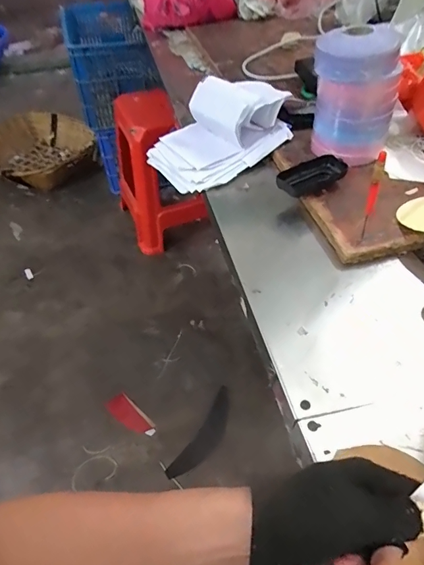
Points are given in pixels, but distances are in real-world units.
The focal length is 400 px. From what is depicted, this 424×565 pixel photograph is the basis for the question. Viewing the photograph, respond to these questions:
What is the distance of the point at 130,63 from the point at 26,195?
0.901m

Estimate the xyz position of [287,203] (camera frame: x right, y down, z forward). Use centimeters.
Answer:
(11.5, -12.0, 61.1)

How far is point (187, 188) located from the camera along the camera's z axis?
0.648 metres

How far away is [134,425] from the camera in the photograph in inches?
43.35

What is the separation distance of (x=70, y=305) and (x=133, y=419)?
0.571 metres

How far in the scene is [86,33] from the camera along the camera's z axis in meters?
1.653

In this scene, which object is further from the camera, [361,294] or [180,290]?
[180,290]

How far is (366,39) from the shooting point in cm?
55.4

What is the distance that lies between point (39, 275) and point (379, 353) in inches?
53.90

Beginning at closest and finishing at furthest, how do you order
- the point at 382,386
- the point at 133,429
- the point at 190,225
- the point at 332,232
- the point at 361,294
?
the point at 382,386
the point at 361,294
the point at 332,232
the point at 133,429
the point at 190,225

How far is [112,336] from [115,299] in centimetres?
15.9

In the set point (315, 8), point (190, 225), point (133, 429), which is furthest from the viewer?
point (190, 225)

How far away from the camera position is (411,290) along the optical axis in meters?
0.501

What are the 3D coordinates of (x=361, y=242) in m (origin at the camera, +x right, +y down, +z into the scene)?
(0.195, -0.052, 0.521)

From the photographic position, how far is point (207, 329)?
130.5 cm

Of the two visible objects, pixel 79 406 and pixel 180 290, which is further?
pixel 180 290

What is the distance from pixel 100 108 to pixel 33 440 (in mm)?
1268

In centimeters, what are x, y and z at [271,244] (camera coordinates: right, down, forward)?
(8.7, -5.5, 58.6)

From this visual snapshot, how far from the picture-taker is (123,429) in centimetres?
112.9

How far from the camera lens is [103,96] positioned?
161.0cm

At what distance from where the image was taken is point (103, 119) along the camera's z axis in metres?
1.661

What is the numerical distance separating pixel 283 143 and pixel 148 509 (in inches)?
23.87

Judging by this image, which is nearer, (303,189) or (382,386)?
(382,386)
